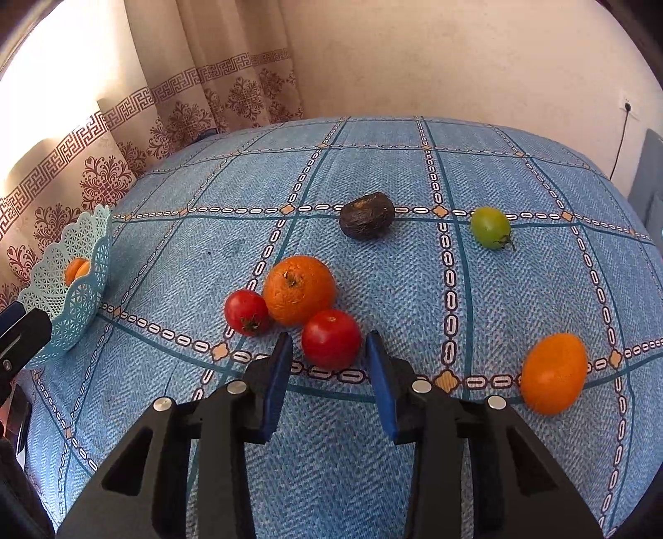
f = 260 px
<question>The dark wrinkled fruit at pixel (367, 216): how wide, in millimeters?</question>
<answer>~39 mm.</answer>
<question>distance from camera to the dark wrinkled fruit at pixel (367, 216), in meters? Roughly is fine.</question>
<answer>~0.16 m.</answer>
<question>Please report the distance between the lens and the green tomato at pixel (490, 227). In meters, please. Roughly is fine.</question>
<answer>~0.14 m.</answer>
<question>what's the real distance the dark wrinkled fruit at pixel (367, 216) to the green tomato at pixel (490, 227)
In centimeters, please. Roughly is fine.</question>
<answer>~8 cm.</answer>
